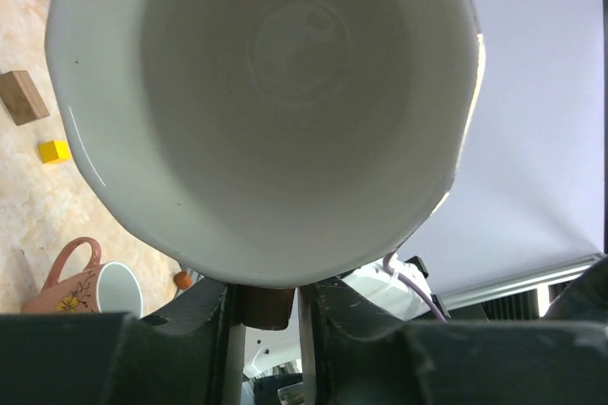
Prompt: Were the small yellow cube seen at column 53, row 149 exchanged with an item placed at the very middle of the picture, in which direction, left or right, would the small yellow cube seen at column 53, row 149 be carried?
Response: right

Prompt: Is the small yellow cube seen at column 53, row 149's pixel x-coordinate greater than half the image width?
Response: no

Prompt: Imagine wiping the image blank with a sideways stroke beginning at the right border. Does the wooden block seen at column 23, row 101 vanish ahead of the centre point?
Response: no

